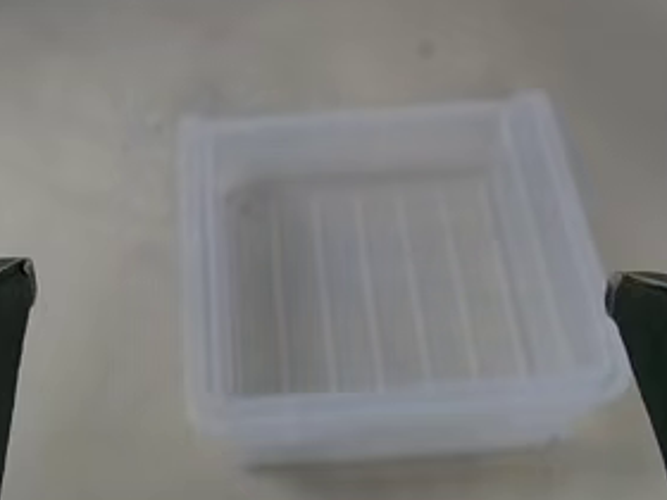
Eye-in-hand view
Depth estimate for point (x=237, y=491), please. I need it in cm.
25.3 cm
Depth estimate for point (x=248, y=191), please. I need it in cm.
30.1 cm
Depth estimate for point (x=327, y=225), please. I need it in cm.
29.5 cm
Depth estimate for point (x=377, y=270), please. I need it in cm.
28.7 cm
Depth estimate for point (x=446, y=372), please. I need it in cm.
26.8 cm
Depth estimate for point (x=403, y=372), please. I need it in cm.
26.8 cm
